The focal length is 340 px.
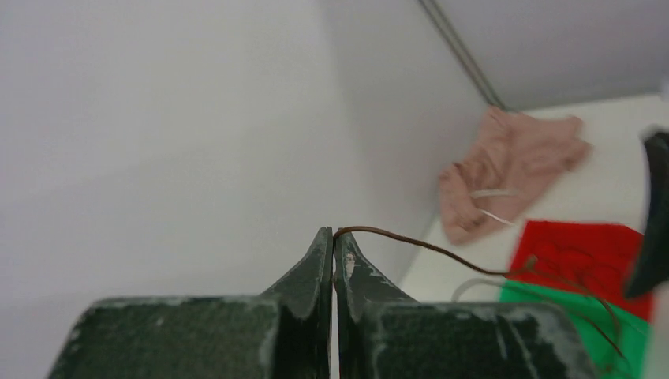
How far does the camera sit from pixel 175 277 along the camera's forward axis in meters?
0.594

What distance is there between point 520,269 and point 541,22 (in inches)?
21.74

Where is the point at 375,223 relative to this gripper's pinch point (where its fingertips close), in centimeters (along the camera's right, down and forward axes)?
(8.6, 5.8, 66.2)

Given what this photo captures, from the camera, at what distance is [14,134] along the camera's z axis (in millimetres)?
484

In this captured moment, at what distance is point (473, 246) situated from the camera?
748 mm

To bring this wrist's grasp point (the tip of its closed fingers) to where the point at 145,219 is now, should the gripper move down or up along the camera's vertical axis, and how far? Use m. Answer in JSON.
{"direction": "down", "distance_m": 0.030}

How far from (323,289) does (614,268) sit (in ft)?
2.071

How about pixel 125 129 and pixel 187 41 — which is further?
pixel 187 41

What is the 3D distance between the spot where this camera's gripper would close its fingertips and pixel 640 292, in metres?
0.244

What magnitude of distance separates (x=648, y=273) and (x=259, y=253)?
57.6cm

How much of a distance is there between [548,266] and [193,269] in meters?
0.632

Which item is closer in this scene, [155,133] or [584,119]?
[155,133]

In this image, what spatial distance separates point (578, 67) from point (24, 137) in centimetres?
107.5

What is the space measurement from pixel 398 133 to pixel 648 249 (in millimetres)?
638

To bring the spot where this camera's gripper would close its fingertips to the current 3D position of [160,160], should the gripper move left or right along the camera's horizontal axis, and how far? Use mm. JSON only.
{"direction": "left", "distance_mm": 303}

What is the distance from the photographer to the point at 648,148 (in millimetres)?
219

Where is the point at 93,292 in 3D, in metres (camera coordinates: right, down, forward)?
(-0.390, 0.161, 0.534)

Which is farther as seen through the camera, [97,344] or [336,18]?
[336,18]

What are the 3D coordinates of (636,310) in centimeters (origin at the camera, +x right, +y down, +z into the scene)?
(39.9, 16.2, 45.5)

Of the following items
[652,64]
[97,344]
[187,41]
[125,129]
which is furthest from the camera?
[652,64]

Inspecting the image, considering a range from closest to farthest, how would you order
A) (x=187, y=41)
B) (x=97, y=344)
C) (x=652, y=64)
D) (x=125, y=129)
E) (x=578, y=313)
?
(x=97, y=344) → (x=578, y=313) → (x=125, y=129) → (x=187, y=41) → (x=652, y=64)

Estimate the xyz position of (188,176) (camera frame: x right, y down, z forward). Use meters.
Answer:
(-0.268, -0.025, 0.600)

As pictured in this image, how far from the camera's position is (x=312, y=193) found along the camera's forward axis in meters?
0.724

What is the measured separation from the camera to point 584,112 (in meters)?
0.753

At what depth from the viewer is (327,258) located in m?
0.104

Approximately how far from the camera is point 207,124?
614 mm

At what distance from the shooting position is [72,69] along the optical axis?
514 millimetres
